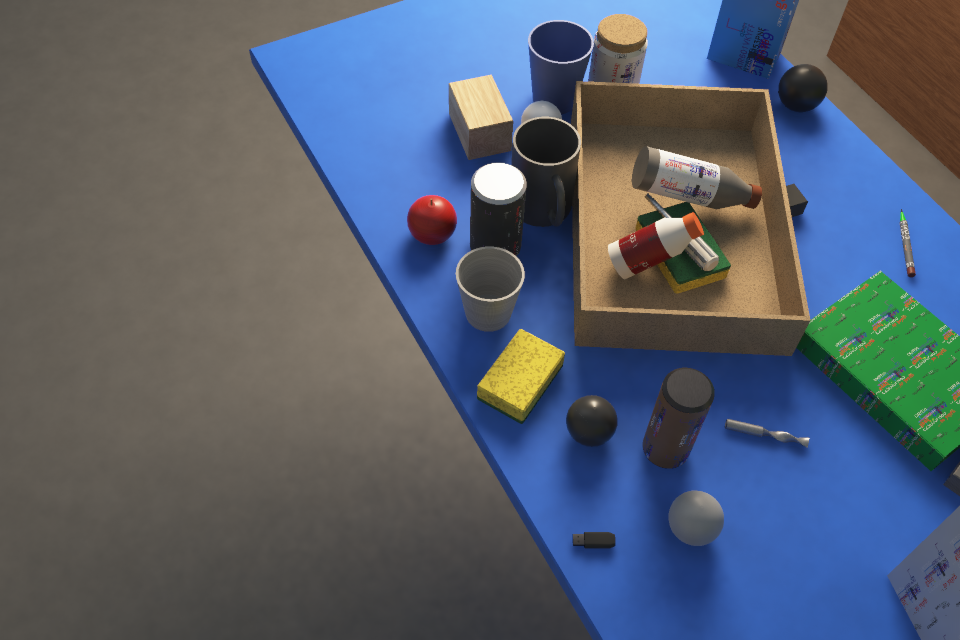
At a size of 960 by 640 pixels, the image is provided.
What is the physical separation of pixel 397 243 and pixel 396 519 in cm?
84.6

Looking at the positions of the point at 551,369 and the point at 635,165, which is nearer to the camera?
the point at 551,369

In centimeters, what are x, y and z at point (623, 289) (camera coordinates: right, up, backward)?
(17.9, 3.8, -121.3)

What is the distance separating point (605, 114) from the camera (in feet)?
4.466

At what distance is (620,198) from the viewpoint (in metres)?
1.298

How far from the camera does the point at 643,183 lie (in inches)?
48.14

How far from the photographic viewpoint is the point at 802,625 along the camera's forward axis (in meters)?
0.983

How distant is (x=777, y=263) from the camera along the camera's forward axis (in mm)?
1221

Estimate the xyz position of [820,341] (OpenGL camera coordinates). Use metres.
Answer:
(0.397, -0.025, -1.136)

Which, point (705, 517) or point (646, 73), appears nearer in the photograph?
point (705, 517)

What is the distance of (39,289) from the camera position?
7.329 ft

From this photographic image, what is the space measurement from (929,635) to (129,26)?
256.7 cm

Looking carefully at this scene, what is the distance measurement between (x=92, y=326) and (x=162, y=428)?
0.325m

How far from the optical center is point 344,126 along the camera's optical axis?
1.368m

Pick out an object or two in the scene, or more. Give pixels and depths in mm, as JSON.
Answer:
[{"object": "ball", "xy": [802, 88], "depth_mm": 1352}, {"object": "USB stick", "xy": [595, 540], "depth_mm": 1019}]

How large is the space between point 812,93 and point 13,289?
1.782 meters

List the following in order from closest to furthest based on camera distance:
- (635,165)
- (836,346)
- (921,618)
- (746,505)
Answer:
1. (921,618)
2. (746,505)
3. (836,346)
4. (635,165)

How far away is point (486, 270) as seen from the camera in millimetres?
1174
